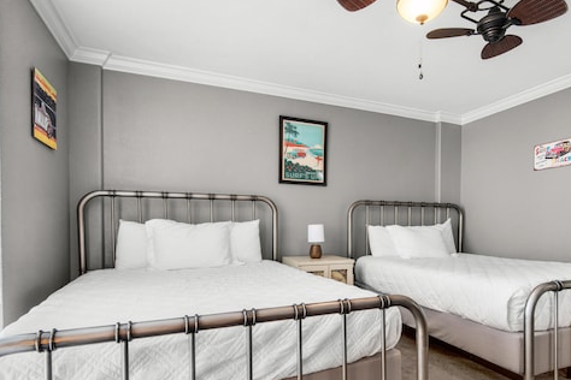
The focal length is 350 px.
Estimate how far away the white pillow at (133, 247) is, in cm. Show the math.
Edge pixels: (131, 221), (131, 268)
Actual size: about 36.2 cm
Apparent size = 268 - 221 = 47 px
Depth = focal length * actual size / apparent size = 350 * 36.2 / 47 = 269.6 cm
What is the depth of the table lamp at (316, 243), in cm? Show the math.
Edge pixels: (315, 223), (315, 259)
Actual size: about 33.8 cm
Apparent size = 259 - 223 = 36 px
Depth = focal length * actual size / apparent size = 350 * 33.8 / 36 = 328.6 cm
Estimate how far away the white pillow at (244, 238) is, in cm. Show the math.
Edge pixels: (246, 221), (246, 263)
Actual size: about 35.8 cm
Apparent size = 263 - 221 = 42 px
Depth = focal length * actual size / apparent size = 350 * 35.8 / 42 = 298.3 cm
